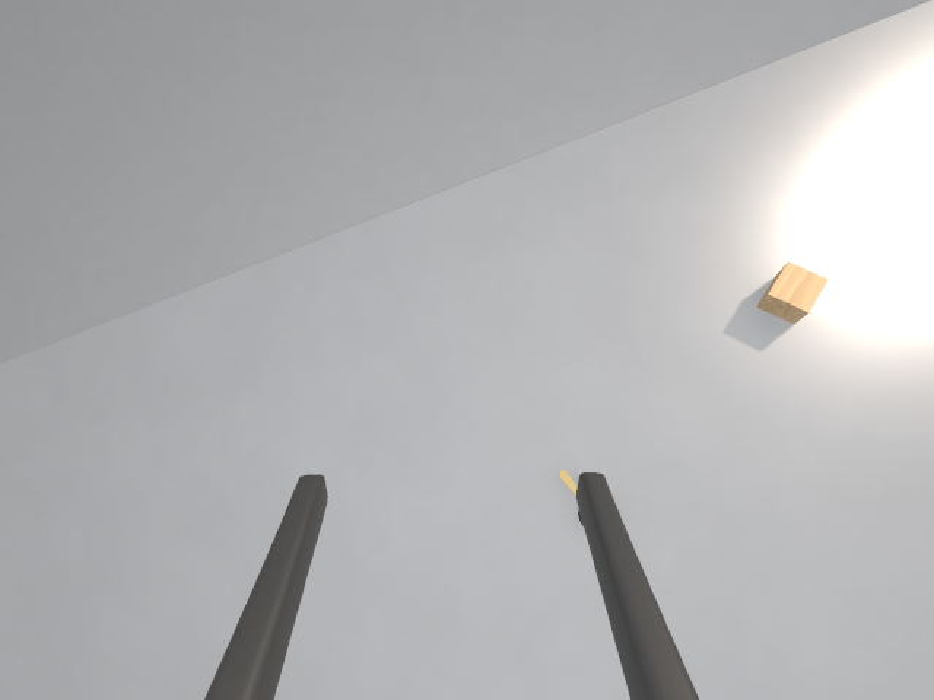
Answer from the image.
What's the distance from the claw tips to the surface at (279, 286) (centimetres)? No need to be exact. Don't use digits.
thirty-eight centimetres

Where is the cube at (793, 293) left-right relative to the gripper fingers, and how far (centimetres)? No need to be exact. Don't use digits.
right: twenty-two centimetres

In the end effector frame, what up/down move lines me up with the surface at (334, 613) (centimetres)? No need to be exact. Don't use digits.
down: twenty-six centimetres

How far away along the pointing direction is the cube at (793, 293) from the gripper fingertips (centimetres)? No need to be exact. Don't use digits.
twenty centimetres

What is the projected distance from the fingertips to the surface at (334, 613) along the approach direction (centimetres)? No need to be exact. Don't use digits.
thirteen centimetres

